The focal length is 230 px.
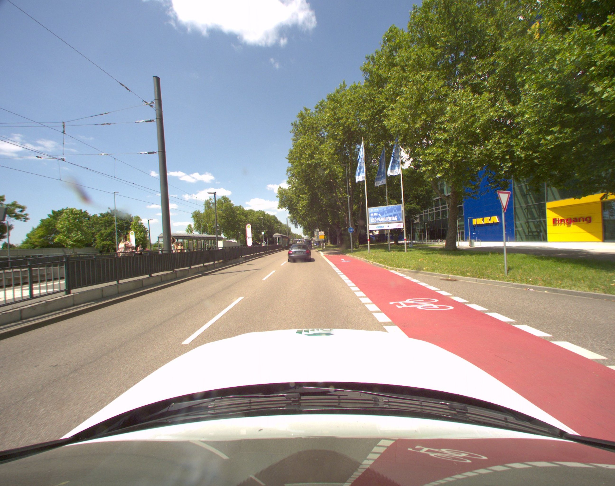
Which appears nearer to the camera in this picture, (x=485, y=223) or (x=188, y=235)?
(x=188, y=235)

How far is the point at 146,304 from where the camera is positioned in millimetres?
5983

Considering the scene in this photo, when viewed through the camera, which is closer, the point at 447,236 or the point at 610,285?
the point at 610,285

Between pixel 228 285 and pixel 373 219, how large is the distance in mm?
16368

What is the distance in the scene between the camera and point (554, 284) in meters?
6.60

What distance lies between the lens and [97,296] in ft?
20.3

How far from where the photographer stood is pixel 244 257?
2020 cm

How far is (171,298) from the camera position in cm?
651

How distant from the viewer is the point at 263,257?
24.4 m

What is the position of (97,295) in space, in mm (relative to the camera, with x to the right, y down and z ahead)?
(-5801, 1442, 6229)

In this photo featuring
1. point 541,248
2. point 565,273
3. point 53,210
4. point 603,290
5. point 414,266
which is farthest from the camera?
point 53,210

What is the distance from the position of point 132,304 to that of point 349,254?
20.3m

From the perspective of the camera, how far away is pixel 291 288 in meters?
7.39

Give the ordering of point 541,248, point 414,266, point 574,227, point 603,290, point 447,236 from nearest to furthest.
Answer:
1. point 603,290
2. point 414,266
3. point 447,236
4. point 541,248
5. point 574,227

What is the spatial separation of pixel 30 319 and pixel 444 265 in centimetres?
1337

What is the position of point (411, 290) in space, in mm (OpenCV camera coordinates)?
(2967, 1430, 6838)

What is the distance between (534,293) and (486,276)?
195 centimetres

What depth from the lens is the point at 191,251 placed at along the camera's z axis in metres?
11.4

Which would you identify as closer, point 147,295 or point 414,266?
point 147,295

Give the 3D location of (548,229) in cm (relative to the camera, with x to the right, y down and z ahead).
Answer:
(3042, -153, 2954)

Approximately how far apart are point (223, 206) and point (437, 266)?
76360mm

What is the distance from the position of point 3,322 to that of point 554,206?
43.8 metres

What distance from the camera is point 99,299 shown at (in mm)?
6092
